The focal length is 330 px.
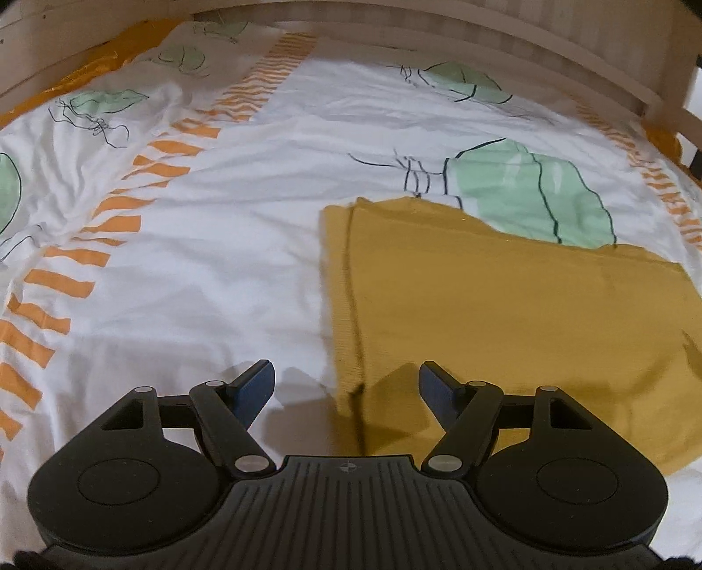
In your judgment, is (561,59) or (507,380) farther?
(561,59)

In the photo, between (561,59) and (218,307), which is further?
(561,59)

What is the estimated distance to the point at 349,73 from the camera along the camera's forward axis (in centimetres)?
53.7

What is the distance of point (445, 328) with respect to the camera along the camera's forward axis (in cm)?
18.0

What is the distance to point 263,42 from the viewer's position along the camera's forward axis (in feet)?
1.99

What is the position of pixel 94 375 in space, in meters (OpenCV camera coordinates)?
(-0.146, 0.047, 0.142)

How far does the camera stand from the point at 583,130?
0.52 m

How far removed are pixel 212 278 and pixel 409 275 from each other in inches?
4.93

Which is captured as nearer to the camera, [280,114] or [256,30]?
[280,114]

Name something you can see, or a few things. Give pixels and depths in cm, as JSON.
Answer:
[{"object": "mustard-yellow knit garment", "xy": [504, 307], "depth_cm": 19.4}, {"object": "white bed cover", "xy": [219, 285], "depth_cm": 19.1}, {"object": "wooden bed rail", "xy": [438, 26], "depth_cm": 71.6}]

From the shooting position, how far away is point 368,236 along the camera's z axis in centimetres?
22.3

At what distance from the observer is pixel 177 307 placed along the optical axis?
0.584ft

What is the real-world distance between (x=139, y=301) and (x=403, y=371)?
6.50 inches

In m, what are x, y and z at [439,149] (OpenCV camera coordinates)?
(0.107, -0.167, 0.341)

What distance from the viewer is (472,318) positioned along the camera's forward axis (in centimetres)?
18.7

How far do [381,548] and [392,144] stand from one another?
14.55 inches

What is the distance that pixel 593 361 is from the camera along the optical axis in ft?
0.55
